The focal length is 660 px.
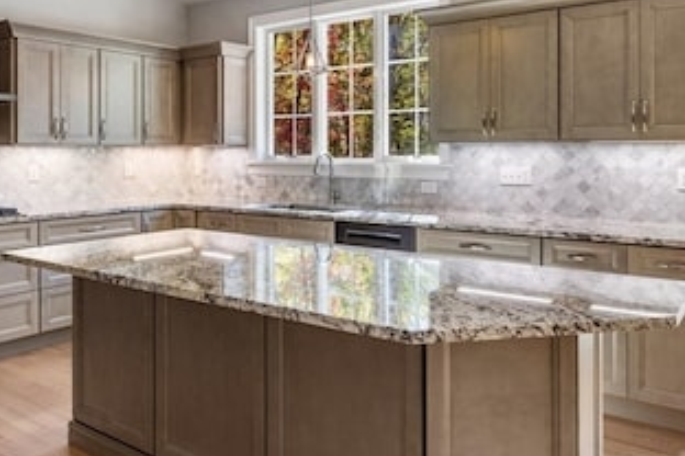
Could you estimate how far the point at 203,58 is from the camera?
5418mm

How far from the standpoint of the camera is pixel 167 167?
5930 millimetres

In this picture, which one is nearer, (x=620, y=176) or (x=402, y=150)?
(x=620, y=176)

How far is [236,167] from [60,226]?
5.35ft

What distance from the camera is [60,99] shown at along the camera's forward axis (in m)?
4.76

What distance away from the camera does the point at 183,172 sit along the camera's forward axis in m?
6.06

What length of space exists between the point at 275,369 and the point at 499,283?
79cm

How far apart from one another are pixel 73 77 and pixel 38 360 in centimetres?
198

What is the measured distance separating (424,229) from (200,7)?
11.0ft

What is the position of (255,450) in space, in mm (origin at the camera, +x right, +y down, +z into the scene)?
(-291, 746, 2370)

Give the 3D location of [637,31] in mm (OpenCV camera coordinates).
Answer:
(1546, -1030, 3297)

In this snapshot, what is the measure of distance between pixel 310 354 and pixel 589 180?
7.94 feet

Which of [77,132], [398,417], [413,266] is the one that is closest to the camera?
[398,417]

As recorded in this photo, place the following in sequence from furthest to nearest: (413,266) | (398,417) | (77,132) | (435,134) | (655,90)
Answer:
(77,132) → (435,134) → (655,90) → (413,266) → (398,417)

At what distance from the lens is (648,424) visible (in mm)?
3322

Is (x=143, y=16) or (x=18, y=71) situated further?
(x=143, y=16)

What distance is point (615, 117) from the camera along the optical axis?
3.43m

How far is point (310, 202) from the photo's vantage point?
5.25 metres

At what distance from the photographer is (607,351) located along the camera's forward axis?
337 cm

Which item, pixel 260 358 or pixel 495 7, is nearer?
pixel 260 358

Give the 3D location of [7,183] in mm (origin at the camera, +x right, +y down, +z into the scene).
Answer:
(-2402, -344, 4845)

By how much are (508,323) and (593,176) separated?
2.52 meters

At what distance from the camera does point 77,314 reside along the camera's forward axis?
302 cm
